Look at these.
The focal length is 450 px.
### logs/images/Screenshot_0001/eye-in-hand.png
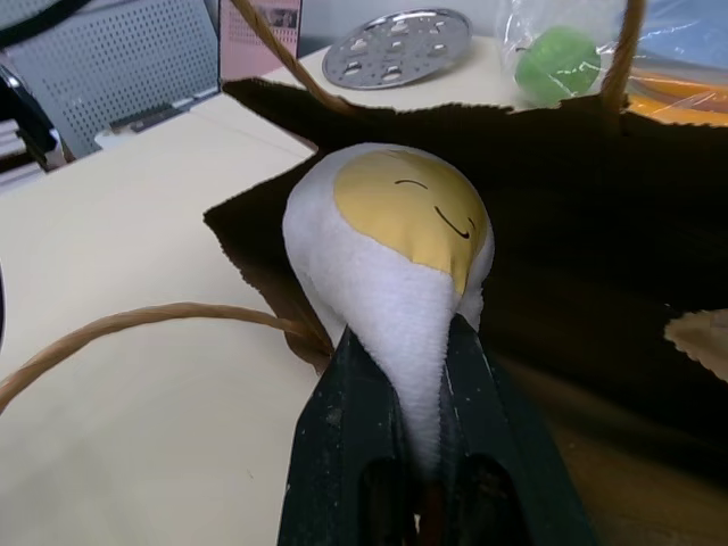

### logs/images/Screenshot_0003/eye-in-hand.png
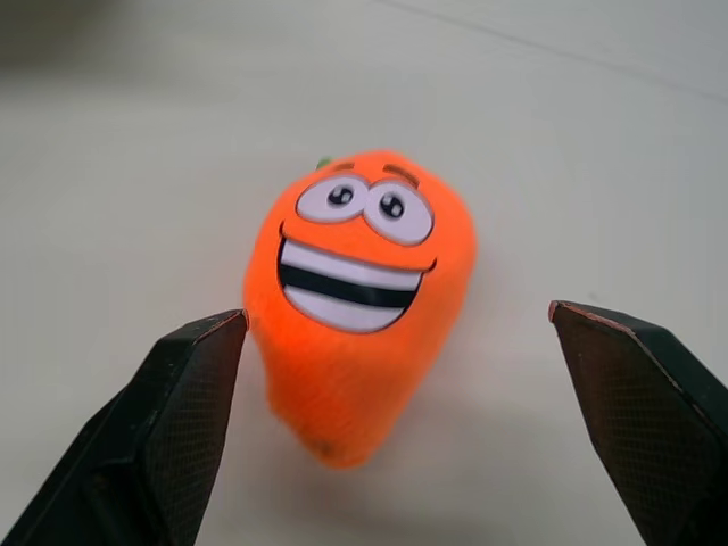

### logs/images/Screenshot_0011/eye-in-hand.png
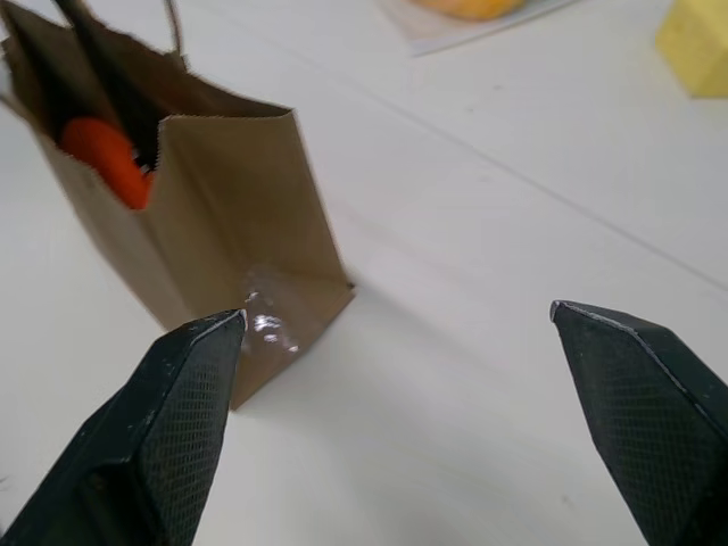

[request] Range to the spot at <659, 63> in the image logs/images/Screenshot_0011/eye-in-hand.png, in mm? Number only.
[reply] 440
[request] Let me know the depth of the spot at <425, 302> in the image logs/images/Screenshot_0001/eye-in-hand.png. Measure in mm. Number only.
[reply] 70
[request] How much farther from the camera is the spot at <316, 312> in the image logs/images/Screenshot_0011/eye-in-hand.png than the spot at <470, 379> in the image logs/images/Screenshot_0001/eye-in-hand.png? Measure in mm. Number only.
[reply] 213
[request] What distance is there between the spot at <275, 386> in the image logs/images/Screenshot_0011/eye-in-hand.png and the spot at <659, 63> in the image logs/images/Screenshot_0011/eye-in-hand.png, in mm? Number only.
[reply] 479
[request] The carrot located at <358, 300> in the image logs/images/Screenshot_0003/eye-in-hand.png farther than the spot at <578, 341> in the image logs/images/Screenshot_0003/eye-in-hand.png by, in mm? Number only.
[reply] 30
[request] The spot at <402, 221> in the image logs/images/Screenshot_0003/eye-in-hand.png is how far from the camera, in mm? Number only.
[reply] 137
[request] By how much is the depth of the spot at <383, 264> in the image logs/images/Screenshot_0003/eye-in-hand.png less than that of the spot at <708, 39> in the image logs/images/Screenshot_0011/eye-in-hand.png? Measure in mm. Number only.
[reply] 258
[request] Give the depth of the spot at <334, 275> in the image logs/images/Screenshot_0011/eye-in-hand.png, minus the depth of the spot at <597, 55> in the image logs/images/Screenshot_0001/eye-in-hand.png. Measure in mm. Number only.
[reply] -123
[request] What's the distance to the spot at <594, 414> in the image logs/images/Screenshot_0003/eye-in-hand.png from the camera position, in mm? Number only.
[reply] 86
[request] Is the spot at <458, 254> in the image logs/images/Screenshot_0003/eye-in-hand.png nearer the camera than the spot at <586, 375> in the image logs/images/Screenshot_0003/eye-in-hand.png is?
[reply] No.
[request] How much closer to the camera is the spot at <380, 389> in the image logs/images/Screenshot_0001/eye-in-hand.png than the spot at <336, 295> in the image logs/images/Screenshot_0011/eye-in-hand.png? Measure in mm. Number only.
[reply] 219
